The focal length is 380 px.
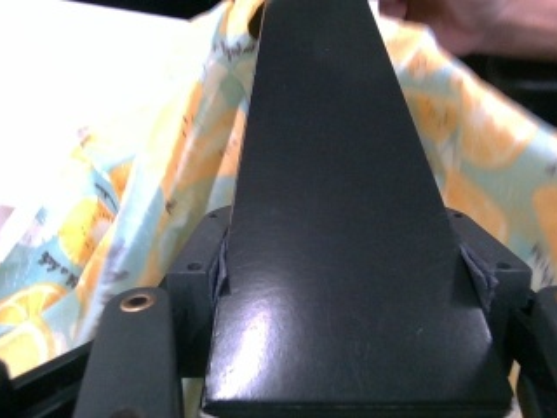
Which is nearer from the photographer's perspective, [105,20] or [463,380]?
[463,380]

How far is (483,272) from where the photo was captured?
72 mm

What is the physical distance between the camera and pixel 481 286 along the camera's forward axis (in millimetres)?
72

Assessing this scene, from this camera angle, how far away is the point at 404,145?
10.7 centimetres

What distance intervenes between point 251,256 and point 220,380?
2.5 centimetres

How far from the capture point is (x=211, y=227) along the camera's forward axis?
0.091m

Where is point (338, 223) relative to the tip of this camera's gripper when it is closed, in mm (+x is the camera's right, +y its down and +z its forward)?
(-1, -4, -28)

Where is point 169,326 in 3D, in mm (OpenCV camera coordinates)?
(-17, 19, 61)

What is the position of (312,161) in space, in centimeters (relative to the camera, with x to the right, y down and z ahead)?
(0.9, -1.3, 9.9)

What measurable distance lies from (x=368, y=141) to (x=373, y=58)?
7.5 cm

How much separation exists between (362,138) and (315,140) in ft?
0.046

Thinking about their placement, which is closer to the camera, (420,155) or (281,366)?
(281,366)

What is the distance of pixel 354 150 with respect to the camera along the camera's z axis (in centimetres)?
10.4

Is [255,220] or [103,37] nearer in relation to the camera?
[255,220]

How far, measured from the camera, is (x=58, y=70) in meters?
0.353

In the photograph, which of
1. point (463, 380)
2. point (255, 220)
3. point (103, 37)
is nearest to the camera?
point (463, 380)

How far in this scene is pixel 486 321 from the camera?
70 mm

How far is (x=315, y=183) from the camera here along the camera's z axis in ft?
0.307

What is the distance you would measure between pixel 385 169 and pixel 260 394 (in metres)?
0.062

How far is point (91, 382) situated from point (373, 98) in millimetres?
118

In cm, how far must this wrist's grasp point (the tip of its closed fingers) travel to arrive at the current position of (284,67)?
8.2

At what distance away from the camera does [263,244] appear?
0.267ft

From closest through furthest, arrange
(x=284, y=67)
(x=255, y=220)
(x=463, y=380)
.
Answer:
(x=463, y=380) → (x=255, y=220) → (x=284, y=67)

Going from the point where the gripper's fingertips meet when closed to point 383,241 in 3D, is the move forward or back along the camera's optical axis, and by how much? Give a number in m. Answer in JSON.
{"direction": "back", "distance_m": 0.031}

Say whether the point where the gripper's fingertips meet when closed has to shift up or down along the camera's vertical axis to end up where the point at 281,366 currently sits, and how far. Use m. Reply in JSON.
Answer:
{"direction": "down", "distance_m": 0.019}

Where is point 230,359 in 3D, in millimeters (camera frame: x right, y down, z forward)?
(-8, 26, 64)

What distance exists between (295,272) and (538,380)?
4.6 centimetres
